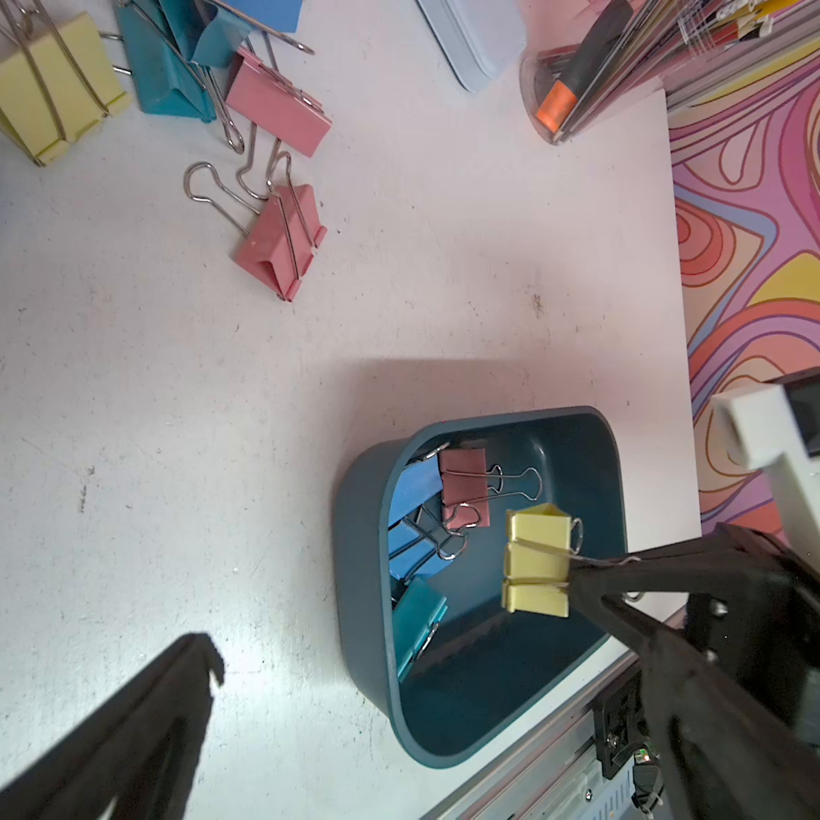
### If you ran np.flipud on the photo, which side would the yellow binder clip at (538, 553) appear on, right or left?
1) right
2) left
1

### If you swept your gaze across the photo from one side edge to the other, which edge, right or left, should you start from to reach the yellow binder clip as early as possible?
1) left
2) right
2

